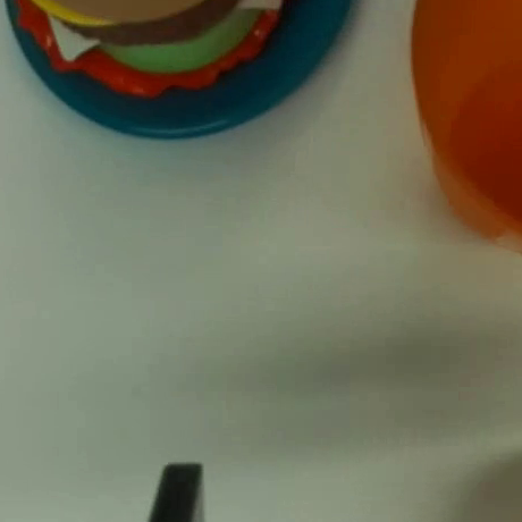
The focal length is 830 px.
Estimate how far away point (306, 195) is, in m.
0.228
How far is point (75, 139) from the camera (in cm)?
23.4
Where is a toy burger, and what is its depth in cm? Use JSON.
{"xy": [145, 43], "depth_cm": 18.8}
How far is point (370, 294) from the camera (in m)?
0.228
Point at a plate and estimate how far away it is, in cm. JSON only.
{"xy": [191, 114], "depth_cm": 21.5}
